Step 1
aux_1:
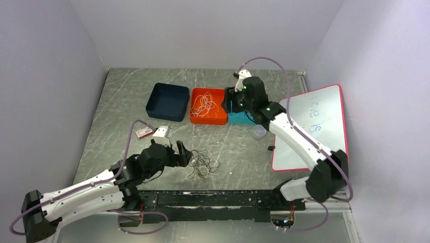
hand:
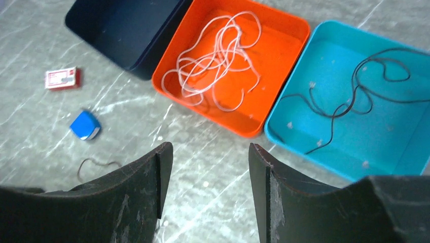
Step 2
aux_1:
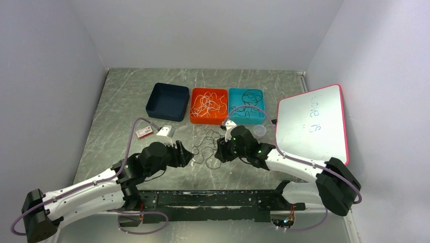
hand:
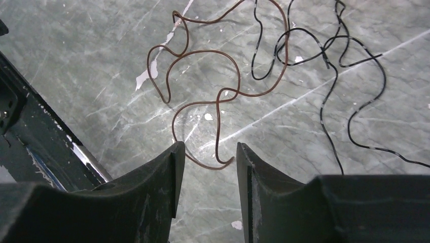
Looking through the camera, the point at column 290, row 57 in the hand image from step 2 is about 0.185 metres away.
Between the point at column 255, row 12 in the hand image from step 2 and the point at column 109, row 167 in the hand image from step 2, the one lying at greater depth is the point at column 109, row 167 in the hand image from step 2.
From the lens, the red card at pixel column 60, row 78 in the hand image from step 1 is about 0.430 metres away.
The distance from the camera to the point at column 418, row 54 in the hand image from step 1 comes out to 0.271 metres.
